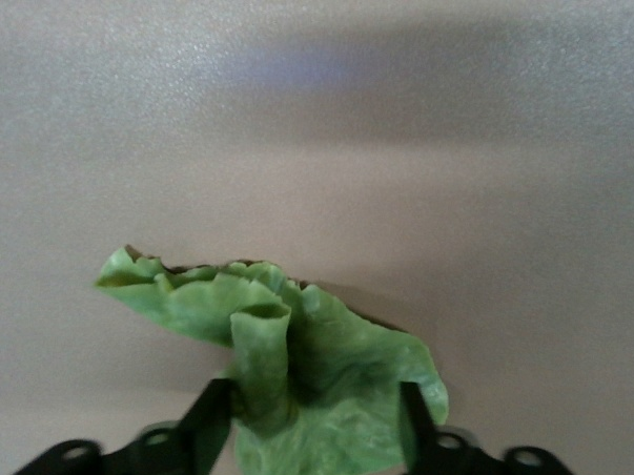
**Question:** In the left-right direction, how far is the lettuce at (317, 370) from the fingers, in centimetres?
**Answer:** Right by 0.2 centimetres

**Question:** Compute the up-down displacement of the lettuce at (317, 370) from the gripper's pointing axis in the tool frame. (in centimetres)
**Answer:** Up by 2.1 centimetres

